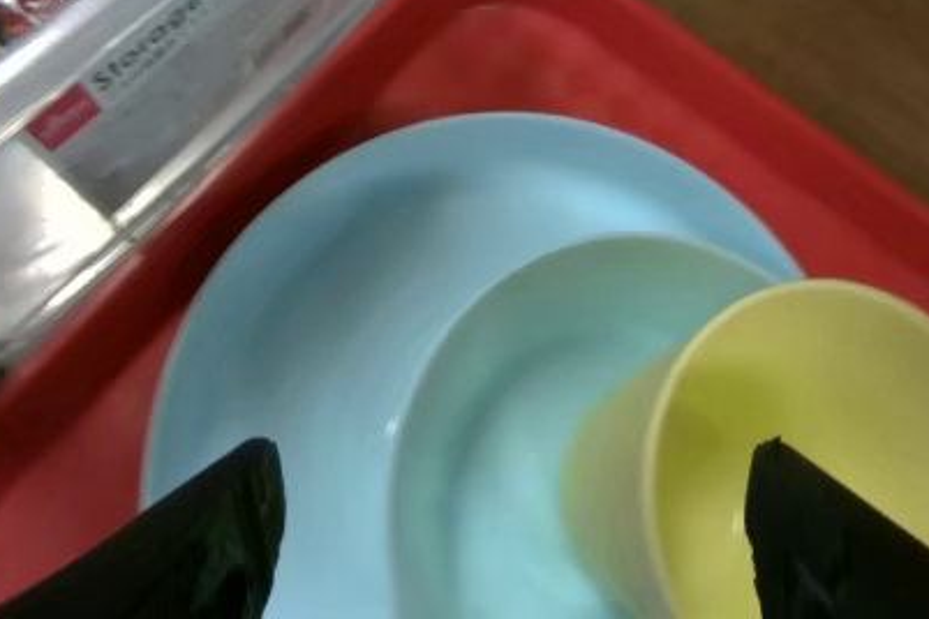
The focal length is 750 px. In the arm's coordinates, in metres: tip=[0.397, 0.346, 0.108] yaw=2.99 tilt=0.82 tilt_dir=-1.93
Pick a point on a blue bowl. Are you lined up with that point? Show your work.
Blue bowl: at (502, 412)
Spot straight below the gripper: (425, 480)
Error right in the picture ≈ 0.019 m
Error up in the picture ≈ 0.018 m
Picture right, in the arm's axes = (cos(yaw), sin(yaw)) = (cos(2.99), sin(2.99)) = (-0.989, 0.151)
Picture up, in the arm's axes = (-sin(yaw), cos(yaw)) = (-0.151, -0.989)
Move = error right × picture right + error up × picture up = 0.019 × (-0.989, 0.151) + 0.018 × (-0.151, -0.989) = (-0.022, -0.015) m
Target = tip + move = (0.397, 0.346) + (-0.022, -0.015) = (0.375, 0.331) m
Length of the move = √((-0.022)² + (-0.015)²) = 0.027 m
Lined up (within 0.02 m)? 0.027 ≥ 0.02, so no
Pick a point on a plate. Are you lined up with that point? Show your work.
Plate: at (294, 363)
Spot straight below the gripper: (425, 480)
Error right in the picture ≈ -0.036 m
Error up in the picture ≈ 0.029 m
Picture right, in the arm's axes = (cos(yaw), sin(yaw)) = (cos(2.99), sin(2.99)) = (-0.989, 0.151)
Picture up, in the arm's axes = (-sin(yaw), cos(yaw)) = (-0.151, -0.989)
Move = error right × picture right + error up × picture up = -0.036 × (-0.989, 0.151) + 0.029 × (-0.151, -0.989) = (0.031, -0.034) m
Target = tip + move = (0.397, 0.346) + (0.031, -0.034) = (0.428, 0.312) m
Length of the move = √(0.031² + (-0.034)²) = 0.046 m
Lined up (within 0.02 m)? 0.046 ≥ 0.02, so no
